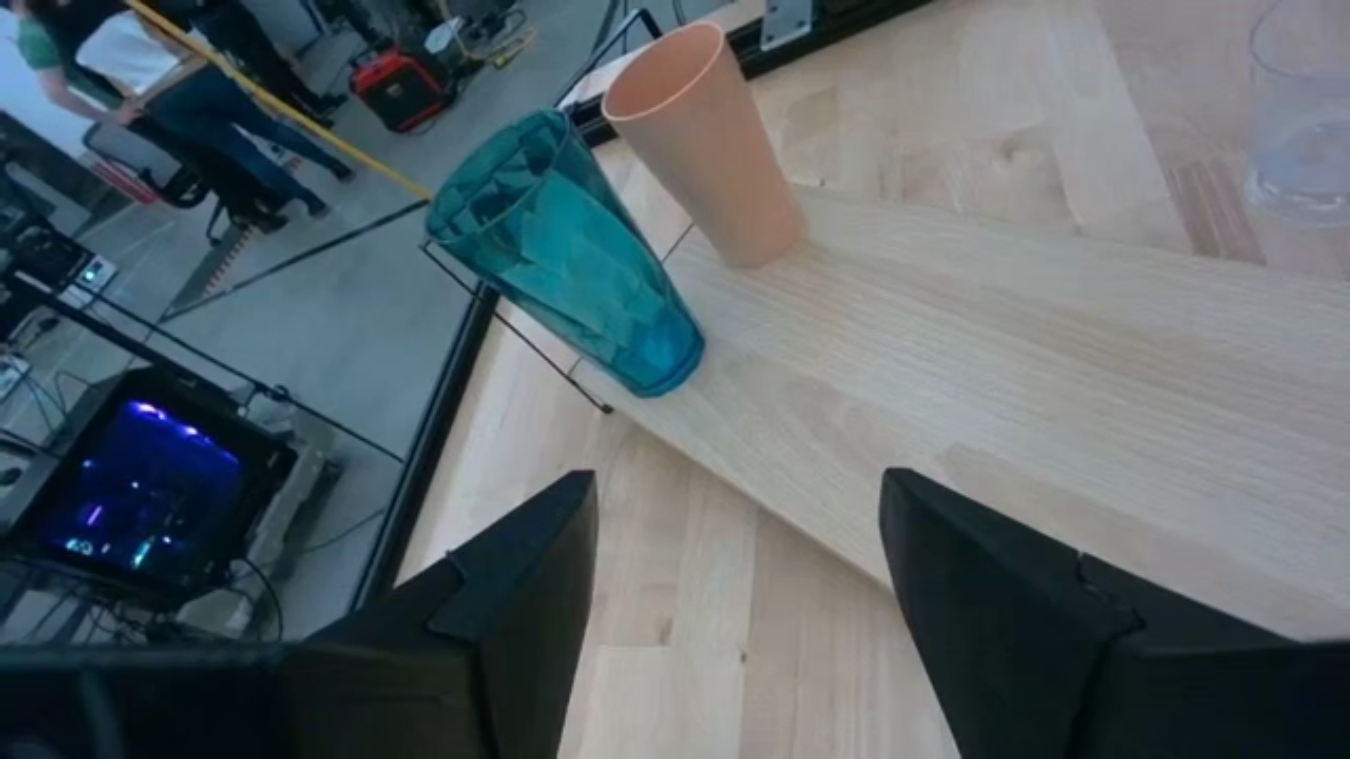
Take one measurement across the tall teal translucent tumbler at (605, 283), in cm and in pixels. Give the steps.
True span ~ 16.9 cm
Edge pixels: (474, 152), (691, 369)
Apparent span = sqrt((691 - 474)**2 + (369 - 152)**2) = 307 px
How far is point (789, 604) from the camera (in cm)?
34.4
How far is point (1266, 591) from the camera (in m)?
0.216
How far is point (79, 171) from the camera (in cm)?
424.7
